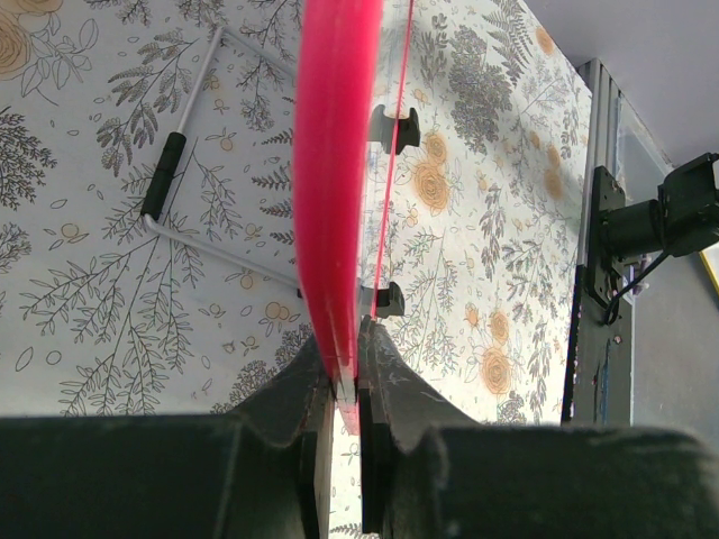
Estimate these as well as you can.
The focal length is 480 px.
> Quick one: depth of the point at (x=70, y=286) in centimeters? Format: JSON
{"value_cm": 23}
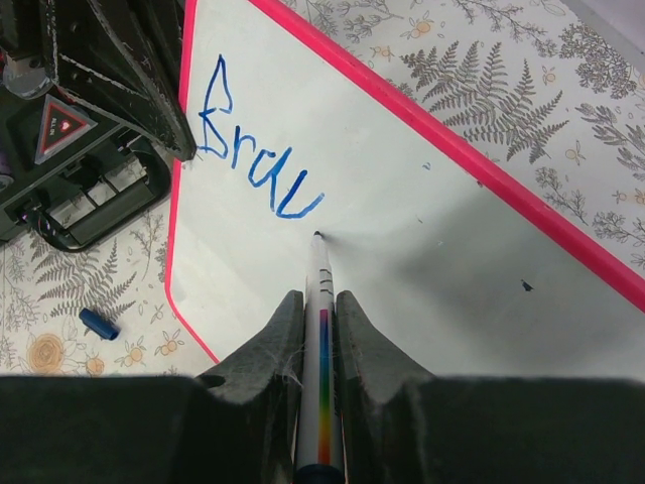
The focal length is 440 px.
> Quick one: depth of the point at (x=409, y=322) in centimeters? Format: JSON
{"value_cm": 19}
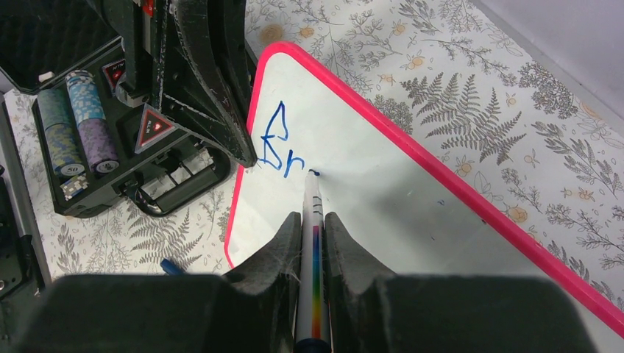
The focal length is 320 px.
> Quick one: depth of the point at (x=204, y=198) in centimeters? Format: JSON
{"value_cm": 43}
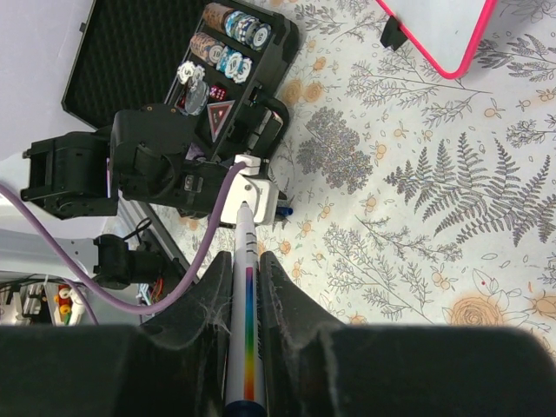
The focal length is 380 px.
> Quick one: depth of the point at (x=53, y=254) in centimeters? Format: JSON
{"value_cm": 53}
